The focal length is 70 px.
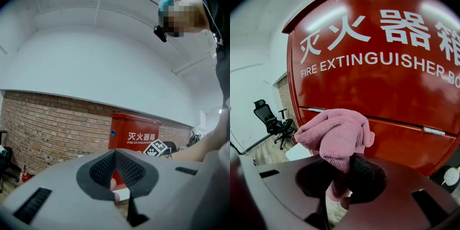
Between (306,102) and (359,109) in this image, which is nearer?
(359,109)

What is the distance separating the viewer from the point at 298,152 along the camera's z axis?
361mm

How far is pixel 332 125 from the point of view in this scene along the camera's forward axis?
0.266 ft

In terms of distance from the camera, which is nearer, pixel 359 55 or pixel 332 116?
pixel 359 55

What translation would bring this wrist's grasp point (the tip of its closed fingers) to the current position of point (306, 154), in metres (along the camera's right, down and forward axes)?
(-0.229, 0.189, 0.246)

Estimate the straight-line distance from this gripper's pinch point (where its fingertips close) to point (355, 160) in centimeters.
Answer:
3.9

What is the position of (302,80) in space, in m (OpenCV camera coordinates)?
(-0.068, -0.056, 0.093)

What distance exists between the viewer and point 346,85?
6.9 centimetres

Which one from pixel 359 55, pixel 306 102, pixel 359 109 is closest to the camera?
pixel 359 55

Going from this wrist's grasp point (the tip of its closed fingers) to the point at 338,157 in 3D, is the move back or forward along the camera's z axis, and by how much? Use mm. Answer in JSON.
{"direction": "back", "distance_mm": 40}

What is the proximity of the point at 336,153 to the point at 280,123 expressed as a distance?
1.89 metres

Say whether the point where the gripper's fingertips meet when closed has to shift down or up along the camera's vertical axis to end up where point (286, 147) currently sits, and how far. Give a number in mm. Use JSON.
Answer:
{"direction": "down", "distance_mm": 695}

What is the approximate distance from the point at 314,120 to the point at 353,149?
0.07 m

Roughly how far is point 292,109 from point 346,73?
168.9 cm

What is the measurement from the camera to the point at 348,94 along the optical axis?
0.07 meters

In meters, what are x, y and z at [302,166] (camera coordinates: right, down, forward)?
(-0.041, 0.050, 0.050)

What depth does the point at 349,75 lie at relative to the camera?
0.208 feet

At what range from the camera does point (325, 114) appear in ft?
0.29

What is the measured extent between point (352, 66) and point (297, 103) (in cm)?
12.7

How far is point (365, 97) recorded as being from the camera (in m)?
0.07

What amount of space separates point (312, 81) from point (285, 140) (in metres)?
2.06

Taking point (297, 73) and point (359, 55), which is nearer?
point (359, 55)

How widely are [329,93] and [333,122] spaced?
36mm

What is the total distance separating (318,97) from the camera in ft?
0.30

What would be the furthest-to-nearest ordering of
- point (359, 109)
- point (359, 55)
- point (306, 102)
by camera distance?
1. point (306, 102)
2. point (359, 109)
3. point (359, 55)

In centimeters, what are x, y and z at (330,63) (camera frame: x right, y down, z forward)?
(-1.7, -5.8, 6.5)

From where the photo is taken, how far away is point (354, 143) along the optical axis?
7.9 cm
